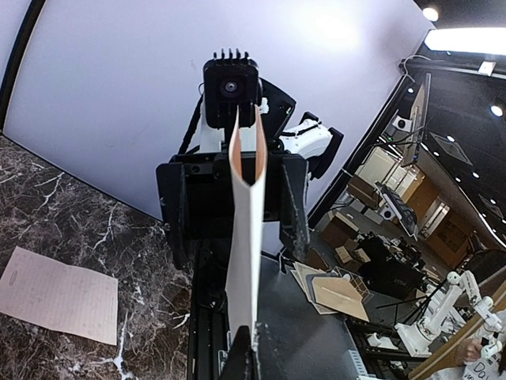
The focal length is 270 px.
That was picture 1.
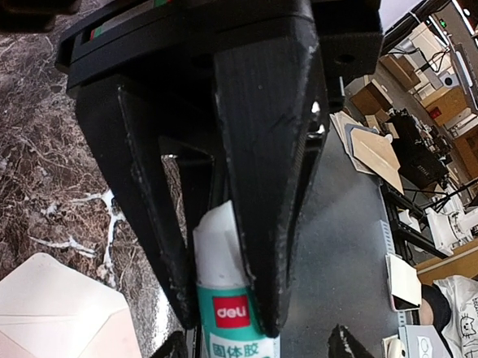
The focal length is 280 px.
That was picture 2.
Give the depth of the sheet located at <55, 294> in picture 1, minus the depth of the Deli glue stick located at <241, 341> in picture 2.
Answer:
10.5 inches
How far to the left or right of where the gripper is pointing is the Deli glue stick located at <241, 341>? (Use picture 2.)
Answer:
left by 0.2 inches
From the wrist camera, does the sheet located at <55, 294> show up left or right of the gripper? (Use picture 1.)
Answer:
left
